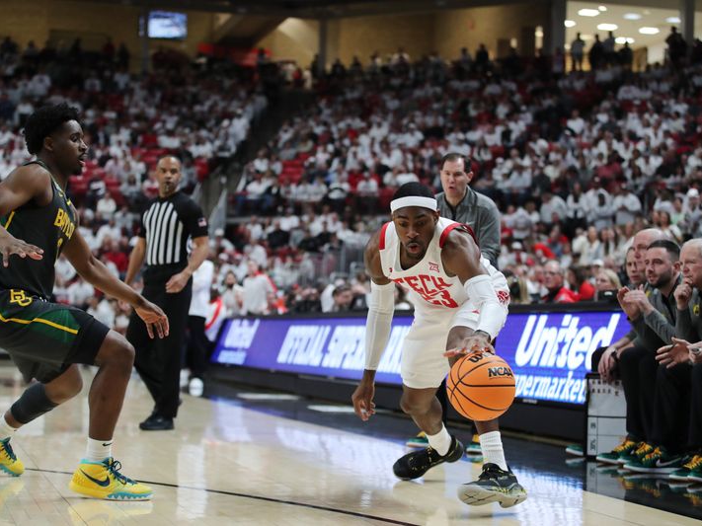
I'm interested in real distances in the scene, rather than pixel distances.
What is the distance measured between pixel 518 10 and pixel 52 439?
1100 inches

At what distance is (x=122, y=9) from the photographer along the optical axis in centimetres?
3588

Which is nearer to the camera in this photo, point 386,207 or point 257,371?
point 257,371

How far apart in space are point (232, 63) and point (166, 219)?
1093 inches

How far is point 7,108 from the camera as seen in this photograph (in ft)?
93.8

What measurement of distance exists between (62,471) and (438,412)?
238 cm

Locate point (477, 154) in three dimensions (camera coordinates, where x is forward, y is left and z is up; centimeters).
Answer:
(2392, -318, 274)

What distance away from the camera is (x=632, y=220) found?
16.4 m

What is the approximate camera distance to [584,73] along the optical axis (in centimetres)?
2786

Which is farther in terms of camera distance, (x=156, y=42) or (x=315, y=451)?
(x=156, y=42)

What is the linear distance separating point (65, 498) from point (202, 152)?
23942 millimetres

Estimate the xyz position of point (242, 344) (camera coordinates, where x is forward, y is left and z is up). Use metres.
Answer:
(14.92, 1.70, -1.28)

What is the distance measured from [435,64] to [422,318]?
26992mm

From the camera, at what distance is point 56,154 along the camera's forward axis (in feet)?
17.1

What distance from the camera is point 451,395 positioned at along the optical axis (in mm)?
4799

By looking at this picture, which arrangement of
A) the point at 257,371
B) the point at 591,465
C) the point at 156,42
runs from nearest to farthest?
the point at 591,465
the point at 257,371
the point at 156,42

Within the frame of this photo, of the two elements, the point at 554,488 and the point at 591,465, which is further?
the point at 591,465

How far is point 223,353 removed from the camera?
15.7 m

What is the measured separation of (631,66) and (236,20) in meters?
15.7

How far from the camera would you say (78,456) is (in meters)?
6.63

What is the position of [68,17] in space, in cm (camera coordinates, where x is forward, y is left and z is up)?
(3552, 1052, 916)

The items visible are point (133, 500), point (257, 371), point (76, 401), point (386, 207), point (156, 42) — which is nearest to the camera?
point (133, 500)

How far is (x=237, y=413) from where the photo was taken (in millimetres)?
10217
